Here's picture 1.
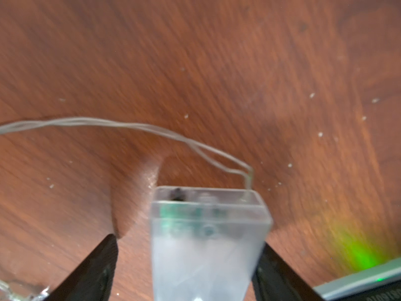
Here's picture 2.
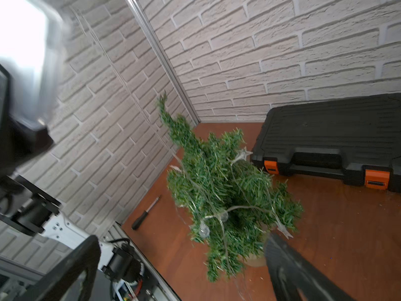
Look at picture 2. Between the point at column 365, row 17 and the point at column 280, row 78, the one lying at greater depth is the point at column 280, row 78.
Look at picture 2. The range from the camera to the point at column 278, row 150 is 55 centimetres.
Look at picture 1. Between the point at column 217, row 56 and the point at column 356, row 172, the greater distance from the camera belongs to the point at column 356, row 172.
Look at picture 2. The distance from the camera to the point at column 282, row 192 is 31 centimetres.
